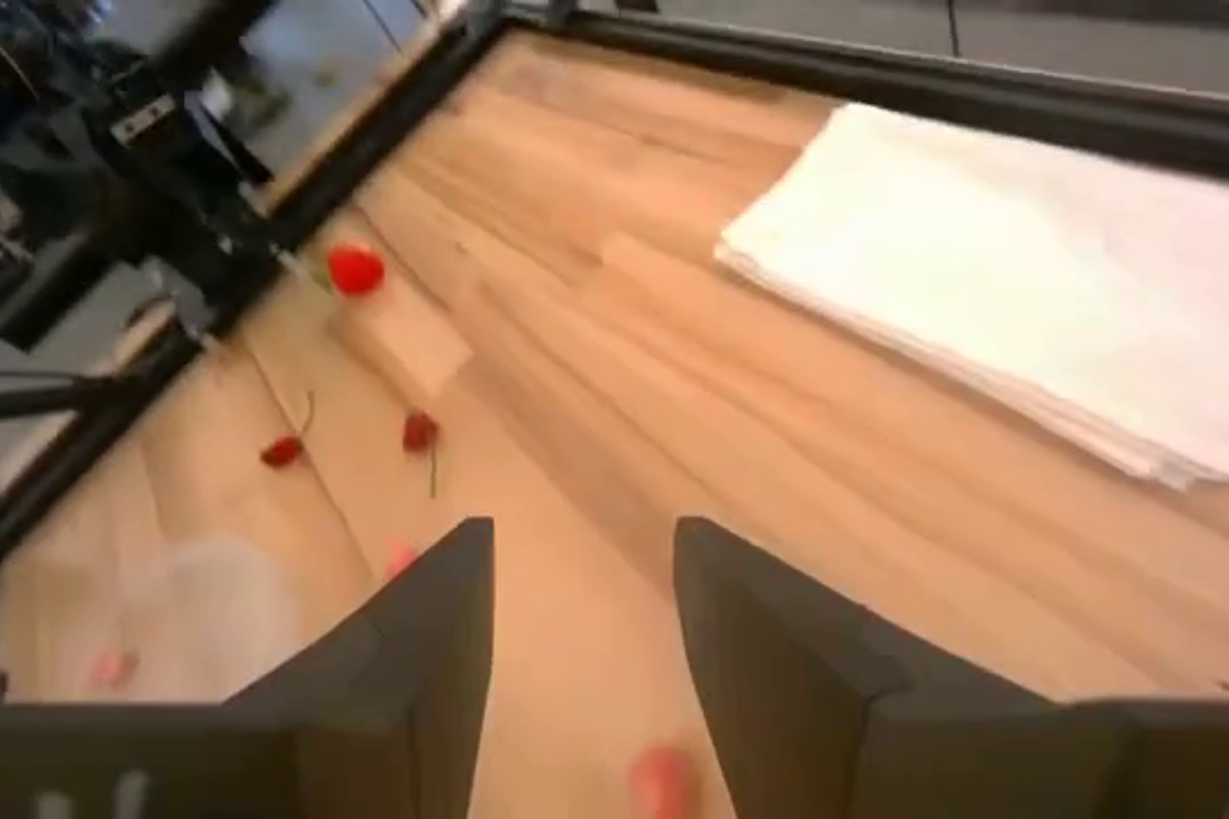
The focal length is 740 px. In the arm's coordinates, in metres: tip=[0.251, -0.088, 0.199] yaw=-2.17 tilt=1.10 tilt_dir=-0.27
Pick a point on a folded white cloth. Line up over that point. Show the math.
Folded white cloth: pixel (1034, 240)
Going straight down, the gripper lands at: (890, 777)
Error right in the image: about 0.114 m
Error up in the image: about 0.192 m
Image right, in the arm's axes = (cos(yaw), sin(yaw)) = (cos(-2.17), sin(-2.17)) = (-0.564, -0.826)
Image up, in the arm's axes = (-sin(yaw), cos(yaw)) = (0.826, -0.564)
Move = error right * image right + error up * image up = 0.114 * (-0.564, -0.826) + 0.192 * (0.826, -0.564) = (0.094, -0.202) m
Goal = tip + move = (0.251, -0.088) + (0.094, -0.202) = (0.345, -0.290) m
Distance to move = sqrt(0.094^2 + (-0.202)^2) = 0.223 m
Already lined up (within 0.02 m)? 0.223 >= 0.02, so no
